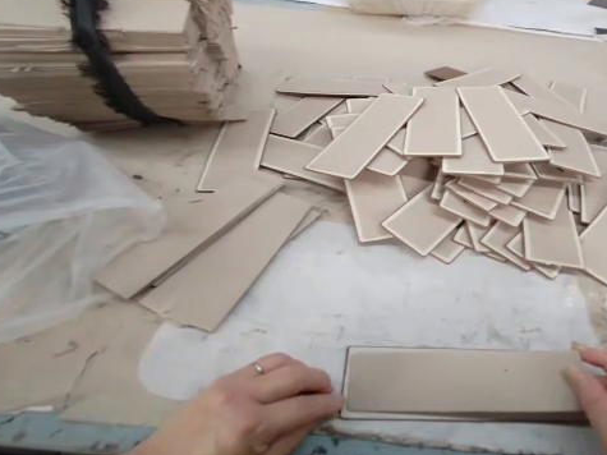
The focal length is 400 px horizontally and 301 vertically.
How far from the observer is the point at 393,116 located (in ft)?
1.453

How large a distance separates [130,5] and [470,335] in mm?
502

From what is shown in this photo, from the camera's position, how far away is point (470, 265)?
38.9 centimetres

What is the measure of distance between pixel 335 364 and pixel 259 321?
0.080 m

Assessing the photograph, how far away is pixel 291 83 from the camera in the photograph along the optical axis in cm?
59.5

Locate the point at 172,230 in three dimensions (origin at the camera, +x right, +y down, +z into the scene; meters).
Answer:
(-0.122, 0.000, 0.439)

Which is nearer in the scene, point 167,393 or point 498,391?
point 498,391

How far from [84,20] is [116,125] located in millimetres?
201

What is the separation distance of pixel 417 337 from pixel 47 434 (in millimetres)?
276

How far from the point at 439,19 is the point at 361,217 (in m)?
0.672

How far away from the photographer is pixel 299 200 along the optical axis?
449mm

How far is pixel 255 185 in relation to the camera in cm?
46.3

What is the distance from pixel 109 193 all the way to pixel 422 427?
34.0cm

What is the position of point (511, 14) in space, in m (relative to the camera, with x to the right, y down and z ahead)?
(0.458, -0.633, 0.726)

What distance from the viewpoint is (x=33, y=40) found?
0.380 meters

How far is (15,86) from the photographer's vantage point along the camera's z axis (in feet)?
1.400

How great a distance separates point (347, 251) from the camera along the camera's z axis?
0.414 meters

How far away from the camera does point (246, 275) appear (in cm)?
40.2

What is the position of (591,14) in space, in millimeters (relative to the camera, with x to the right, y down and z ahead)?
(673, -665, 720)
